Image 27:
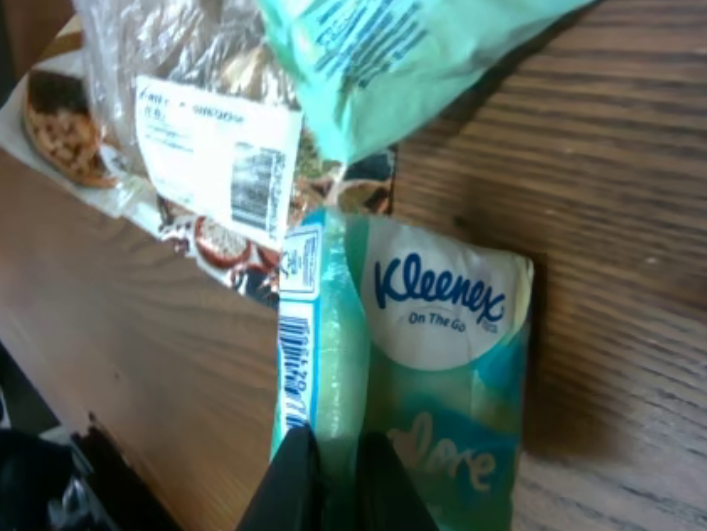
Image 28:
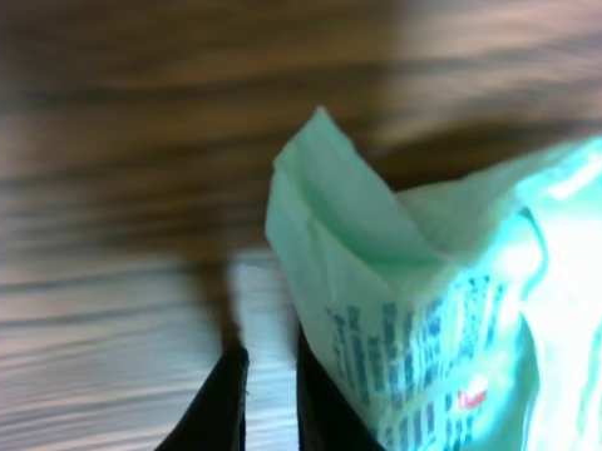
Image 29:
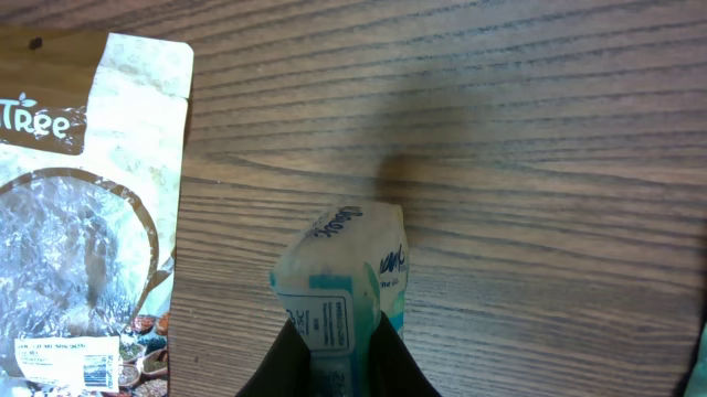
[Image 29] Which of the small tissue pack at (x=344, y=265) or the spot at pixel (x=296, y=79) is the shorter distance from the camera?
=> The small tissue pack at (x=344, y=265)
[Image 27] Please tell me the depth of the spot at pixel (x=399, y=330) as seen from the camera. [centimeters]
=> 9.6 cm
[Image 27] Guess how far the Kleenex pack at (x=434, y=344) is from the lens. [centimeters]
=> 10.0 cm
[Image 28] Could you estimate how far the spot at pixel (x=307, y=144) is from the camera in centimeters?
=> 7.0 cm
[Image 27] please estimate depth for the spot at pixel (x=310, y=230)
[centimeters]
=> 9.1 cm
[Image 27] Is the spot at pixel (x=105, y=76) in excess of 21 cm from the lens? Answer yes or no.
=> No
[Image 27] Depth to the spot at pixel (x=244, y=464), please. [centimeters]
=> 25.0 cm
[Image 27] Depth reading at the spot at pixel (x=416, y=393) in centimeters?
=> 9.9 cm
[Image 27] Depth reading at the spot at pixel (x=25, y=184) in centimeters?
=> 40.6 cm
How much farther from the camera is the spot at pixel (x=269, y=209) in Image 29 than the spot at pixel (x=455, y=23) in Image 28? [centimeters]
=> 12.4 cm
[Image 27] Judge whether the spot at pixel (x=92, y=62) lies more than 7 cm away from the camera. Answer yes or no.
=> Yes
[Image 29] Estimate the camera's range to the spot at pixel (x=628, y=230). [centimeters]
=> 15.4 cm
